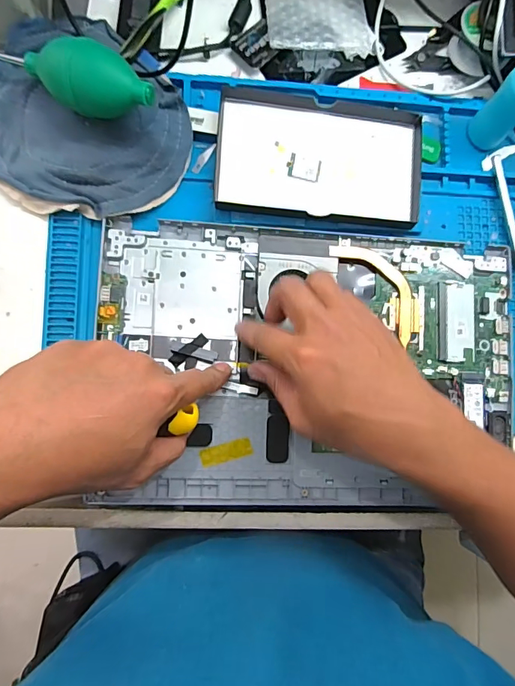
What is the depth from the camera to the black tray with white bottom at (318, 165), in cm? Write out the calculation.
Opposite edges: (217, 143), (421, 170)
True size across the view ~ 18.3 cm
Size in pixels = sqrt((421 - 217)**2 + (170 - 143)**2) = 206 px
Focal length ~ 420 px
Depth = focal length * true size / size in pixels = 420 * 18.3 / 206 = 37.3 cm
